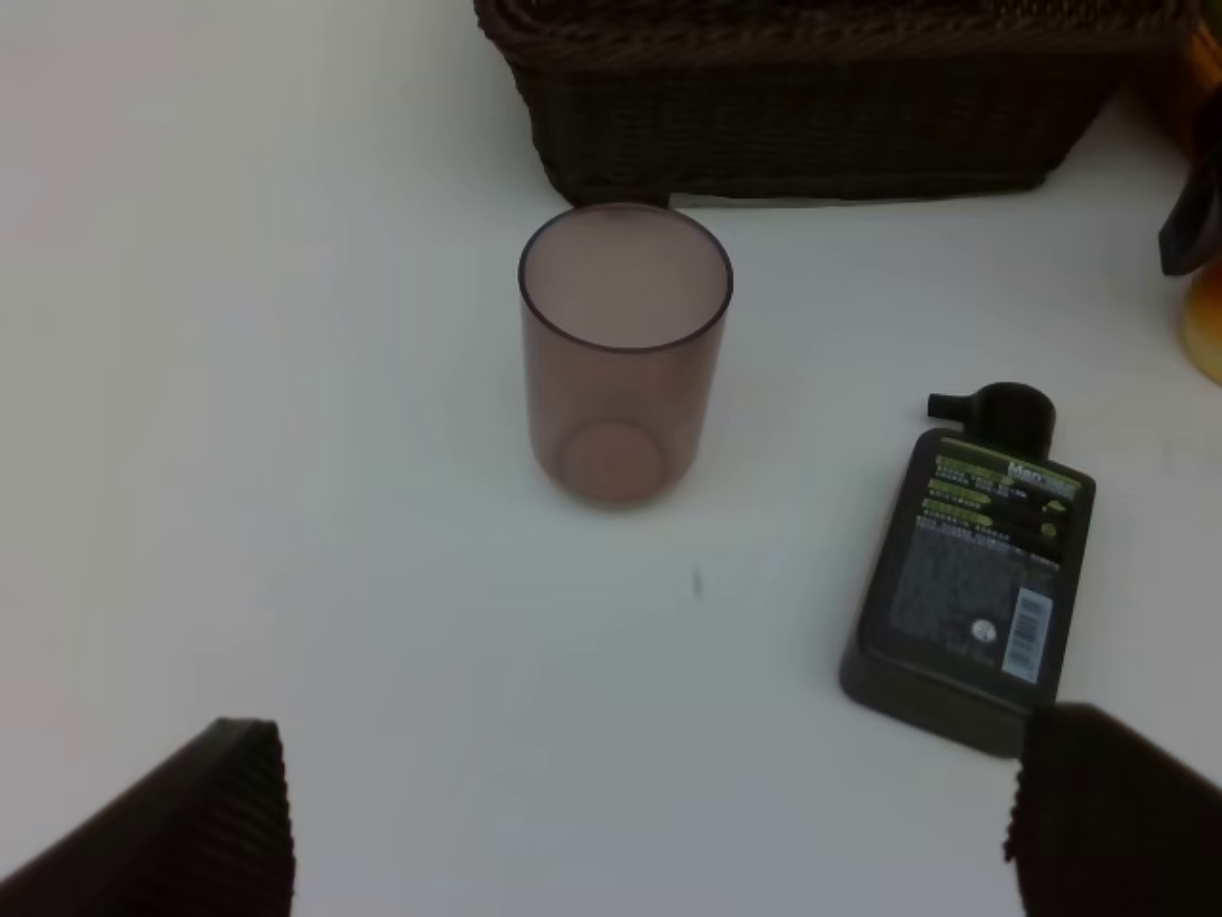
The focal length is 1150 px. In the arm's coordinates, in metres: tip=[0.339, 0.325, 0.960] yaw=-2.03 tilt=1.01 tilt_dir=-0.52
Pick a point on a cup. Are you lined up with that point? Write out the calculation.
Cup: at (625, 285)
Going straight down, the gripper lands: below the image
Gap right in the image ≈ 0.016 m
Gap up in the image ≈ 0.242 m
Image right, in the arm's axes = (cos(yaw), sin(yaw)) = (cos(-2.03), sin(-2.03)) = (-0.443, -0.896)
Image up, in the arm's axes = (-sin(yaw), cos(yaw)) = (0.896, -0.443)
Move = gap right * image right + gap up * image up = 0.016 * (-0.443, -0.896) + 0.242 * (0.896, -0.443) = (0.210, -0.122) m
Goal = tip + move = (0.339, 0.325) + (0.210, -0.122) = (0.549, 0.203) m
Length of the move = sqrt(0.210^2 + (-0.122)^2) = 0.243 m
Lined up (within 0.02 m)? 0.243 >= 0.02, so no
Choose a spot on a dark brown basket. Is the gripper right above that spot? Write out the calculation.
Dark brown basket: at (850, 100)
Going straight down, the gripper lands: below the image
Gap right in the image ≈ 0.109 m
Gap up in the image ≈ 0.346 m
Image right, in the arm's axes = (cos(yaw), sin(yaw)) = (cos(-2.03), sin(-2.03)) = (-0.443, -0.896)
Image up, in the arm's axes = (-sin(yaw), cos(yaw)) = (0.896, -0.443)
Move = gap right * image right + gap up * image up = 0.109 * (-0.443, -0.896) + 0.346 * (0.896, -0.443) = (0.262, -0.251) m
Goal = tip + move = (0.339, 0.325) + (0.262, -0.251) = (0.601, 0.074) m
Length of the move = sqrt(0.262^2 + (-0.251)^2) = 0.363 m
Lined up (within 0.02 m)? 0.363 >= 0.02, so no
